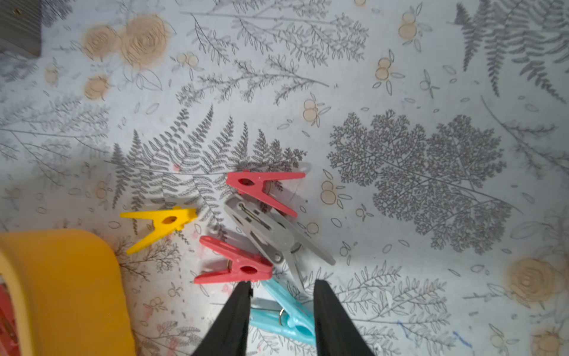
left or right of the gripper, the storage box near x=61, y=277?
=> Left for the storage box near x=61, y=277.
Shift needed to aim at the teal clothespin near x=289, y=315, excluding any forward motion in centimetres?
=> I'd say 0.5 centimeters right and 4.7 centimeters down.
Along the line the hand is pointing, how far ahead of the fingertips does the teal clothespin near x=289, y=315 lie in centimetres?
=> I'd say 1.8 centimeters.
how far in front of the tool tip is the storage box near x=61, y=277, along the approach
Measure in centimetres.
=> It's 1.3 centimeters.
